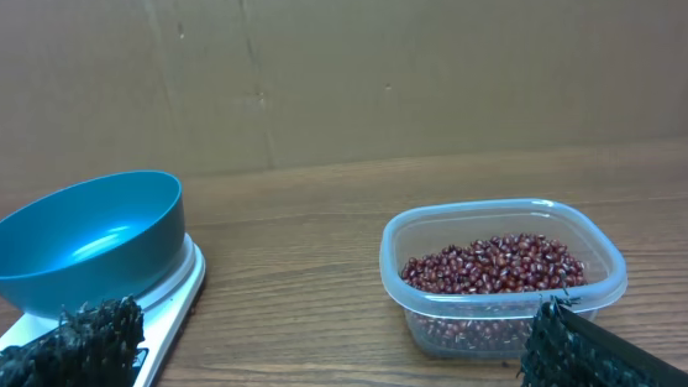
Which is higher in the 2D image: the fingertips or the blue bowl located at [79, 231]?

the blue bowl located at [79, 231]

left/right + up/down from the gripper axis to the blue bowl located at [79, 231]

left 27.0 cm, down 15.3 cm

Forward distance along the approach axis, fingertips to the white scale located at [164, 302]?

approximately 20.1 cm

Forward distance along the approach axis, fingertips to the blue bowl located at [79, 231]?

approximately 27.7 cm

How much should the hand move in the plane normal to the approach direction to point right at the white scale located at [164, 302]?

left 15.4 cm, down 17.7 cm

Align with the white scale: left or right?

left

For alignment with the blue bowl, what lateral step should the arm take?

left 27.0 cm

